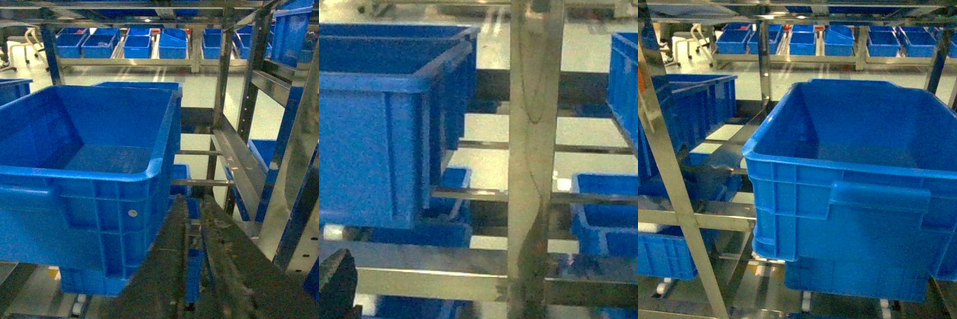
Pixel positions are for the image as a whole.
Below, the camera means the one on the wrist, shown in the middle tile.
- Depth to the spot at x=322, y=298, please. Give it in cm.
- 8.5 centimetres.
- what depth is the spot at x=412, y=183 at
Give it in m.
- 0.505 metres.
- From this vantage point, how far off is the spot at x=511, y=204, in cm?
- 42.2 centimetres.
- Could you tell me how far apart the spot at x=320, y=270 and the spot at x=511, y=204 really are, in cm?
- 33.5 centimetres.
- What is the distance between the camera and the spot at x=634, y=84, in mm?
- 745 millimetres.
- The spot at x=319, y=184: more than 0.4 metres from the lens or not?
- Yes.
